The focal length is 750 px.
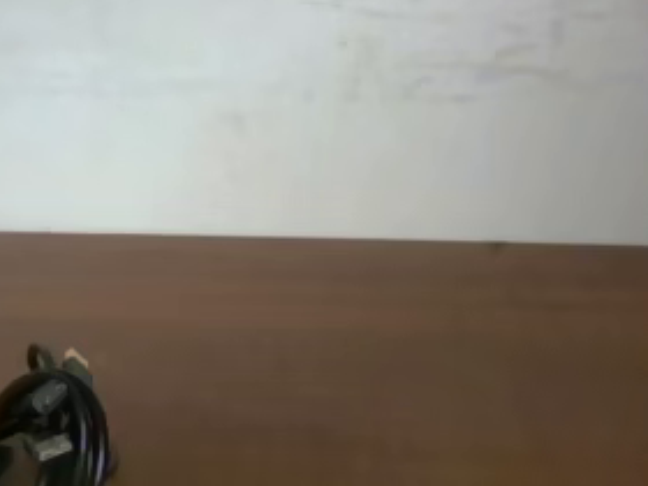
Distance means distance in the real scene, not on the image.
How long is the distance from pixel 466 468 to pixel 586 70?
33.2 centimetres

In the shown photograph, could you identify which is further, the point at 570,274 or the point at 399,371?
the point at 570,274

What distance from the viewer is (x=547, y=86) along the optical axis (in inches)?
23.30

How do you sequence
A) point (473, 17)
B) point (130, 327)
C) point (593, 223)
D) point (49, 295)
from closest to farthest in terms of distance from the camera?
1. point (130, 327)
2. point (49, 295)
3. point (473, 17)
4. point (593, 223)

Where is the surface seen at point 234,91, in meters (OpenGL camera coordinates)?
(-0.071, 0.117, -0.593)

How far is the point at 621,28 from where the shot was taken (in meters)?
0.576

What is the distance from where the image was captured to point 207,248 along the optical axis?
2.013ft

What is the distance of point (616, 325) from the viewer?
0.517m

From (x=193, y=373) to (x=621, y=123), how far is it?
1.214 feet

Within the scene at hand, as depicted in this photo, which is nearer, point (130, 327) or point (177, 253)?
point (130, 327)

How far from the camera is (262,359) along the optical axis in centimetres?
46.4

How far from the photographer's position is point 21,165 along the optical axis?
2.020 ft

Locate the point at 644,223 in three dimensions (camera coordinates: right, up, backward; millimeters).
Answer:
(242, 13, -633)

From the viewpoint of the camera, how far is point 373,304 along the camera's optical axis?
1.749 ft

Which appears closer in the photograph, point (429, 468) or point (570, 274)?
point (429, 468)

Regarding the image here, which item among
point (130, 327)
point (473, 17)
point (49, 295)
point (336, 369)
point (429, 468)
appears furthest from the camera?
point (473, 17)

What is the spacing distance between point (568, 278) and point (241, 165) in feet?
0.851

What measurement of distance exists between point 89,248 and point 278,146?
0.581ft

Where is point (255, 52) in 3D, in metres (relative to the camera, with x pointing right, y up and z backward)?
(-0.054, 0.143, -0.581)

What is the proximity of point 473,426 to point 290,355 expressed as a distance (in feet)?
0.386

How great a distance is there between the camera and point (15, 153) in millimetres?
612

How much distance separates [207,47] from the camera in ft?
1.901

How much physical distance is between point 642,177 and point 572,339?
181mm
